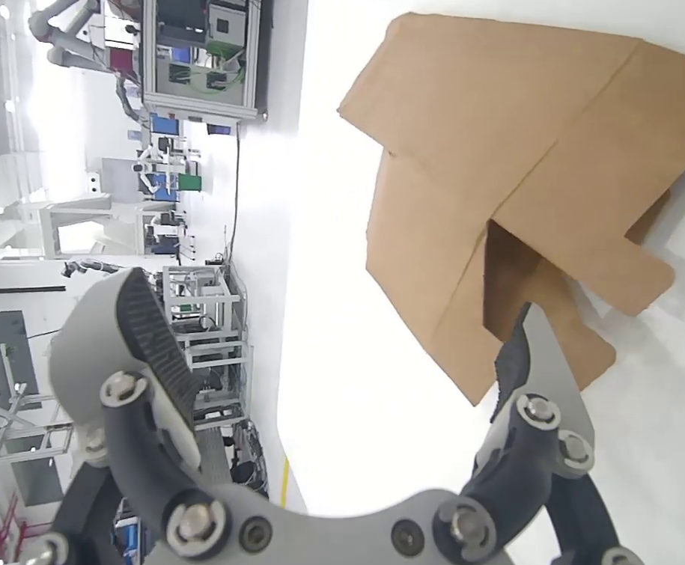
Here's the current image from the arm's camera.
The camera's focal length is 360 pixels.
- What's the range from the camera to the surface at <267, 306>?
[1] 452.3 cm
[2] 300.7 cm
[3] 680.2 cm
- 2
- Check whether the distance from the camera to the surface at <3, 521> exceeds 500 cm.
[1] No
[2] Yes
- 2
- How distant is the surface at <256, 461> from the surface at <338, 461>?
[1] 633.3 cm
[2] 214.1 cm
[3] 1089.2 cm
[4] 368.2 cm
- 4
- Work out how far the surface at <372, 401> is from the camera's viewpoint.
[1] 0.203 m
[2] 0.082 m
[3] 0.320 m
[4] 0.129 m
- 3
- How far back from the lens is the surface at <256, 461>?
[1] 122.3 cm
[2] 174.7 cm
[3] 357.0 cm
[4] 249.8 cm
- 3
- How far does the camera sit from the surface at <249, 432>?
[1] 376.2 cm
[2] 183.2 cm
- 1
